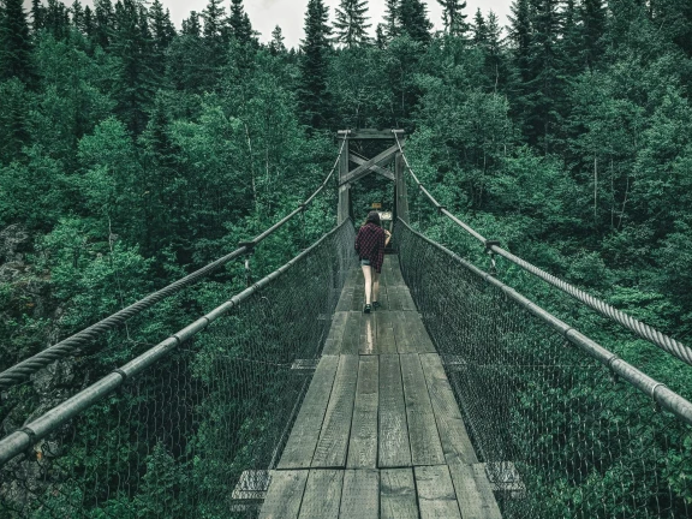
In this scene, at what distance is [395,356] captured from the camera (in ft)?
12.3

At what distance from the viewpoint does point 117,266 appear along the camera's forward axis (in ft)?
55.0

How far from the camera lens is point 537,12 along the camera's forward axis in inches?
1166

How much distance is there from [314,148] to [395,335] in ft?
62.9

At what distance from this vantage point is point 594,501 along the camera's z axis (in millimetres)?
6450

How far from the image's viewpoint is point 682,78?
72.2 feet

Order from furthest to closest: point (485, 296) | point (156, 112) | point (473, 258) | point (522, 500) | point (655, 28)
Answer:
point (655, 28)
point (156, 112)
point (473, 258)
point (485, 296)
point (522, 500)

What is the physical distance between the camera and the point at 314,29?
91.2 ft

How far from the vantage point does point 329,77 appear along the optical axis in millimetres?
27912

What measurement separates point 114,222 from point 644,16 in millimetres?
29719

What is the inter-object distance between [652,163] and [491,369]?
19.7m

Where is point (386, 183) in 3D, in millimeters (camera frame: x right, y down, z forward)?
(2124, -3958, 23525)

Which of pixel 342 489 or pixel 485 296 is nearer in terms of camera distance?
pixel 342 489

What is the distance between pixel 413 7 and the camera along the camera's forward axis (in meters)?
33.9

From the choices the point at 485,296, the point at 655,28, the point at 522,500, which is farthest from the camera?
the point at 655,28

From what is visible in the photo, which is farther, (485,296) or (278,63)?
(278,63)

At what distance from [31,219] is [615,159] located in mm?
27563

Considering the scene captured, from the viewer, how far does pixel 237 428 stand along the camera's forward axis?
254cm

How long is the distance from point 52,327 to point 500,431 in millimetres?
18481

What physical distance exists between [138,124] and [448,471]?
35176mm

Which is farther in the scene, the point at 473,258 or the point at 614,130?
the point at 614,130

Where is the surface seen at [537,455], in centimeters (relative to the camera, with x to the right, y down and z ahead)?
(87, 89, 205)

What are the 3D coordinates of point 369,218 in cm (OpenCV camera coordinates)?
(30, -51, 558)
